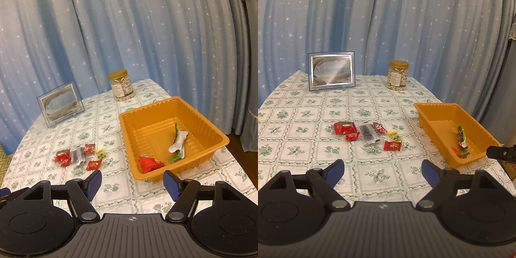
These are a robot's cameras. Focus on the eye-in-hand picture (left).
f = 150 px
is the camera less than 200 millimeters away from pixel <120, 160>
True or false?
false
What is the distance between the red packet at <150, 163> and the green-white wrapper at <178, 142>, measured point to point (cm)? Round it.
About 10 centimeters, straight-line.
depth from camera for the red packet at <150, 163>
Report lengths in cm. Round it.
Depth: 31 centimeters.
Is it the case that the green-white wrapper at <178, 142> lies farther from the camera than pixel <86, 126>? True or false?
false
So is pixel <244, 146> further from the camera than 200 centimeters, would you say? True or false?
false
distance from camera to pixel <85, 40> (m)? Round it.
About 0.77 meters from the camera.
